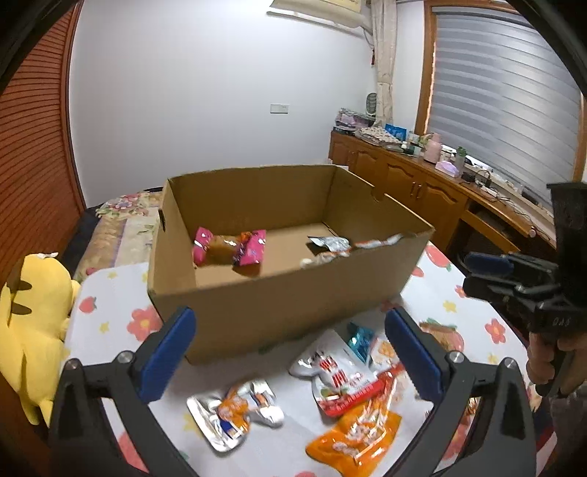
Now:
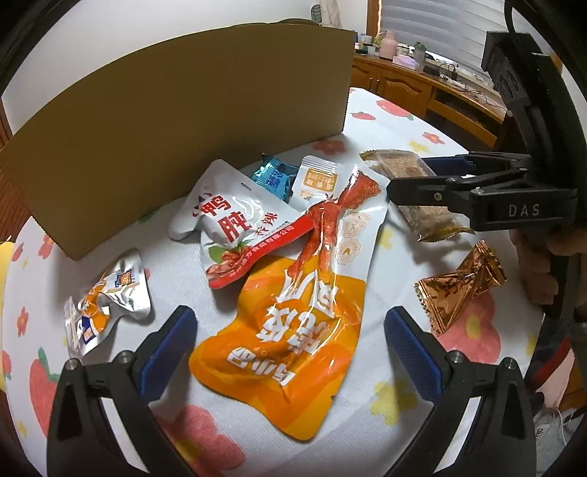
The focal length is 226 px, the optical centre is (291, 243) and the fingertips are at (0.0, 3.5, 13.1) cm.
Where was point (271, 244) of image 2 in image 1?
[362, 396]
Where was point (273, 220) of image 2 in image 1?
[360, 377]
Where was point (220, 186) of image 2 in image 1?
[330, 349]
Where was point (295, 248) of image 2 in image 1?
[370, 396]
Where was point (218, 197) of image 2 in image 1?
[330, 357]
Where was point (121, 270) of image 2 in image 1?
[252, 391]
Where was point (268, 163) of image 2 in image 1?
[357, 333]
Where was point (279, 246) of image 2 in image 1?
[366, 397]
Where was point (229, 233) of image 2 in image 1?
[337, 383]
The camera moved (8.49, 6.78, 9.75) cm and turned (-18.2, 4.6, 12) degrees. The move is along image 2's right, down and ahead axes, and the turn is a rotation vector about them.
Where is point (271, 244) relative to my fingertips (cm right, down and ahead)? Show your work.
In image 1: (362, 396)
Lens distortion: too large to triangulate
Depth ~ 11.7 cm
Right of the camera = (x - centre x) * depth / focal length = (271 - 291) * 11.7 / 226 = -1.0 cm
Down from the camera = (y - centre y) * depth / focal length = (244 - 243) * 11.7 / 226 = 0.1 cm
From the fingertips = (right, down, depth) - fingertips = (-1.0, 0.1, 11.7) - (0.0, 3.5, 13.1) = (-1.0, -3.4, -1.4) cm
Would closing now pinch that exact spot? no
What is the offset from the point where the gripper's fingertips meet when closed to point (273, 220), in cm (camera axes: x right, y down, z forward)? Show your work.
In image 1: (360, 377)
Lens distortion: too large to triangulate
Depth ~ 13.2 cm
Right of the camera = (x - centre x) * depth / focal length = (273 - 291) * 13.2 / 226 = -1.1 cm
Down from the camera = (y - centre y) * depth / focal length = (220 - 243) * 13.2 / 226 = -1.3 cm
From the fingertips = (right, down, depth) - fingertips = (-1.1, -1.3, 13.2) - (0.0, 3.5, 13.1) = (-1.1, -4.8, 0.1) cm
Would closing now pinch that exact spot? no
